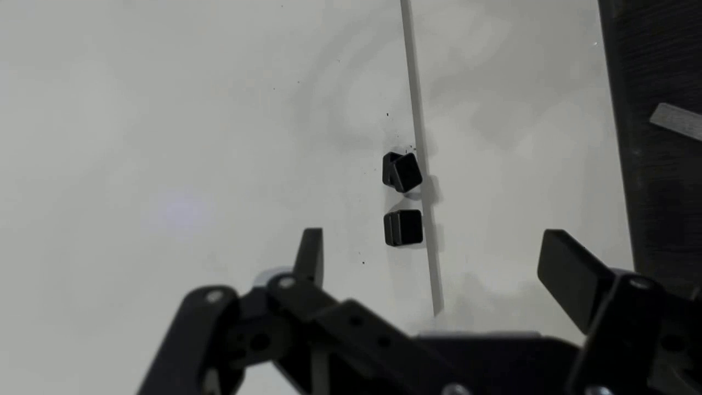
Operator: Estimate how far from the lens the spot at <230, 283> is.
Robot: 28.7 centimeters
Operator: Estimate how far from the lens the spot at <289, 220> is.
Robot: 32.2 centimeters
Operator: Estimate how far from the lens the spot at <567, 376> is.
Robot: 7.8 centimeters
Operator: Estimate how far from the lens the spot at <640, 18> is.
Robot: 95.8 centimeters
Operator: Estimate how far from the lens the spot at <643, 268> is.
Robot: 97.7 centimeters
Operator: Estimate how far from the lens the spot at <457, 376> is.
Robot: 7.3 centimeters
